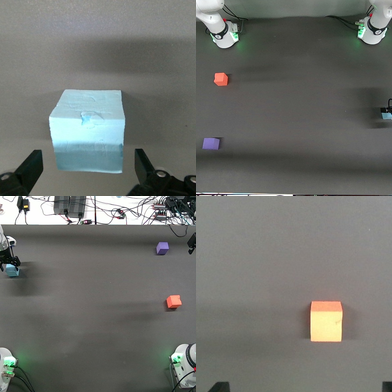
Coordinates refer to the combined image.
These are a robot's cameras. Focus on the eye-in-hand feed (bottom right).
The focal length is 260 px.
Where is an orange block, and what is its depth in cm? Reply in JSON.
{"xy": [326, 321], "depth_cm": 49.7}
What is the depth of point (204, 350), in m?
0.580
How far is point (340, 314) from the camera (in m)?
0.494
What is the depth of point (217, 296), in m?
0.543
